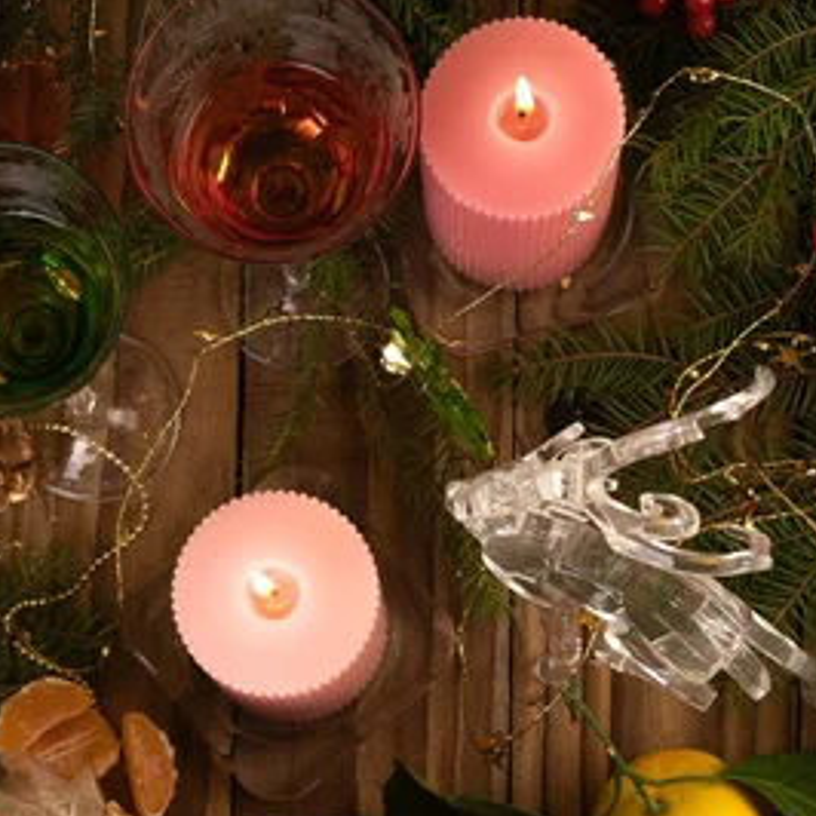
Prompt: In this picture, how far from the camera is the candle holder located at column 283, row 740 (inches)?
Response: 44.0 inches or so.

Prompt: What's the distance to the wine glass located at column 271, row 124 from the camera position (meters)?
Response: I'd estimate 1.081 meters.

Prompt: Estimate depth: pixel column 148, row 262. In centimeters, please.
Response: It's about 112.9 centimeters away.

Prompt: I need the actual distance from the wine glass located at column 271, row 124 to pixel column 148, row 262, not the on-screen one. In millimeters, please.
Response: I'd say 77 millimeters.

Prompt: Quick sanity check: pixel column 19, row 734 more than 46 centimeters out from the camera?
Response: Yes.

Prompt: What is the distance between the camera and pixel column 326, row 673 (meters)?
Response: About 1.054 meters.

